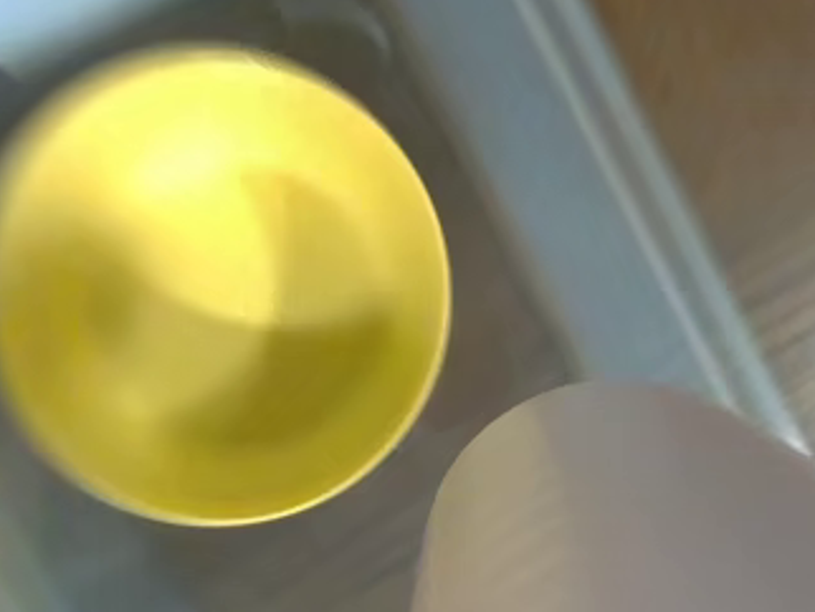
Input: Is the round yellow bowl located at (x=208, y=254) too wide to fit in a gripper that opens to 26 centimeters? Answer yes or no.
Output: no
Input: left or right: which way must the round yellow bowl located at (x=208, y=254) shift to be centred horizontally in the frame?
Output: right
